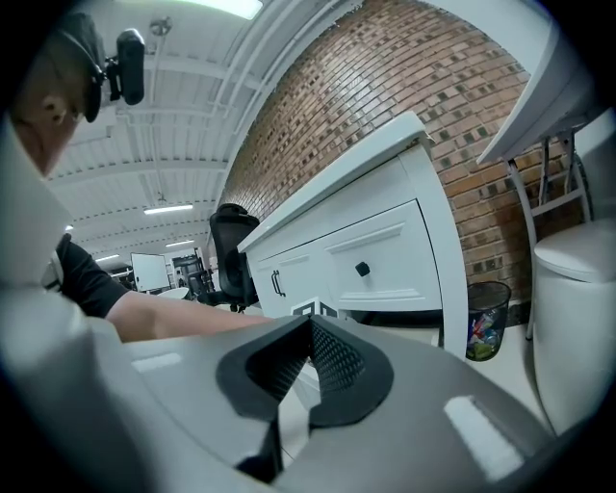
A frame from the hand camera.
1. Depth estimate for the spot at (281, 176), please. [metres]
1.269 m
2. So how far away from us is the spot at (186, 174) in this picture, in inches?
95.2 in
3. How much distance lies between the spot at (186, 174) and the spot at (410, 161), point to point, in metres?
3.853 m
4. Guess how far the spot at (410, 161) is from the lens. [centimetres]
21.4 cm
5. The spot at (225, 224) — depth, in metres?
0.997 m
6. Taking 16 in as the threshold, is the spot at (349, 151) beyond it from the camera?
no
